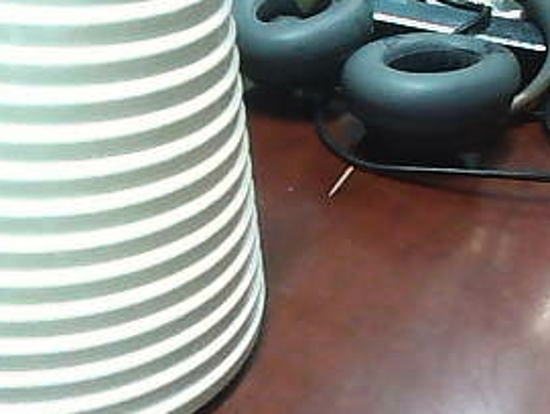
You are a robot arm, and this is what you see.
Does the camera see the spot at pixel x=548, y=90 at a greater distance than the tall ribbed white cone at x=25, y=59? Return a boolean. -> True
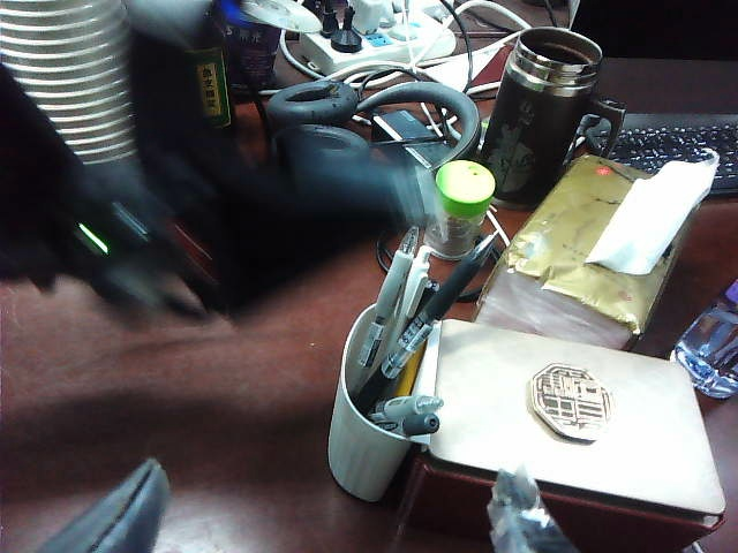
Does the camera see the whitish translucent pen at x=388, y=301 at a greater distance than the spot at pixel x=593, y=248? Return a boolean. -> False
